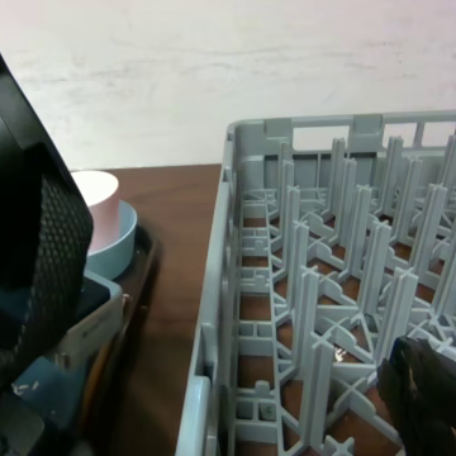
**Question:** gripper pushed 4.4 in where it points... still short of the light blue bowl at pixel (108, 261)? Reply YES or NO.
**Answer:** YES

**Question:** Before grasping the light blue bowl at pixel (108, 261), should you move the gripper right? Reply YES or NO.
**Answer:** NO

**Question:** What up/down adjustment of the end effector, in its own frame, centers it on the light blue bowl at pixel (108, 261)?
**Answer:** 4.3 in down

